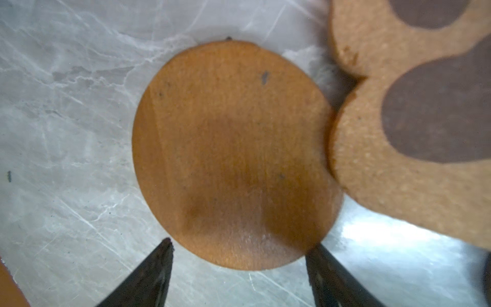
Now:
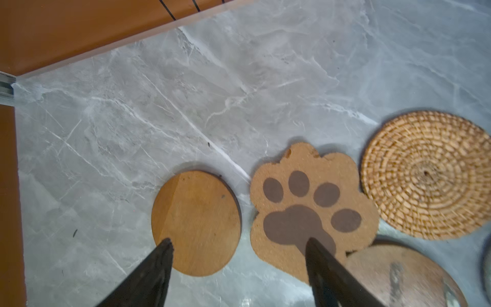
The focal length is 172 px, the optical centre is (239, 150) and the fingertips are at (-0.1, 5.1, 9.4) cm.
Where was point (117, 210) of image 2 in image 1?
[48, 132]
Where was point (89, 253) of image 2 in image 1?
[39, 203]
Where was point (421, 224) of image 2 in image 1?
out of view
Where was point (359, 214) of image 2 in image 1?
out of view
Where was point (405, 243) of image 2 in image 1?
out of view
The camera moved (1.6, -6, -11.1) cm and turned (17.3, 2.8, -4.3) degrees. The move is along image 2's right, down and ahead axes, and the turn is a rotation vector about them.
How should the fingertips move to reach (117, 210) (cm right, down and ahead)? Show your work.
Same point in image 1: (48, 132)
Lens distortion: small
Without the rotation = (48, 132) rotated by (-17.3, -2.8, 4.3) degrees = (28, 169)
Disparity in x = 28 - 117 = -89 px
Pixels from centre = 28 - 239 = -211 px
Depth = (focal length · move right - pixels from centre · move ahead) / disparity = (172 · 1.6 - (-211) · (-11.1)) / (-89) = (275.2 - 2342.1) / (-89) = -2066.9 / (-89) = 23.2 cm
Right of the camera ≈ -16.5 cm
Down from the camera ≈ 7.5 cm
From the fingertips = (right, down, depth) - fingertips = (-16.5, 7.5, 23.2) - (-0.1, 5.1, 9.4) = (-16.4, 2.4, 13.8) cm
Between the fingers? no
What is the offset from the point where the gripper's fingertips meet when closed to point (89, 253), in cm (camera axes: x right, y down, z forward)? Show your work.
Same point in image 1: (39, 203)
Lens distortion: small
Without the rotation = (39, 203) rotated by (-17.3, -2.8, 4.3) degrees = (-21, 254)
Disparity in x = -21 - 89 = -110 px
Pixels from centre = -21 - 239 = -260 px
Depth = (focal length · move right - pixels from centre · move ahead) / disparity = (172 · 1.6 - (-260) · (-11.1)) / (-110) = (275.2 - 2886) / (-110) = -2610.8 / (-110) = 23.7 cm
Right of the camera ≈ -20.6 cm
Down from the camera ≈ 13.2 cm
From the fingertips = (right, down, depth) - fingertips = (-20.6, 13.2, 23.7) - (-0.1, 5.1, 9.4) = (-20.5, 8.1, 14.3) cm
Between the fingers? no
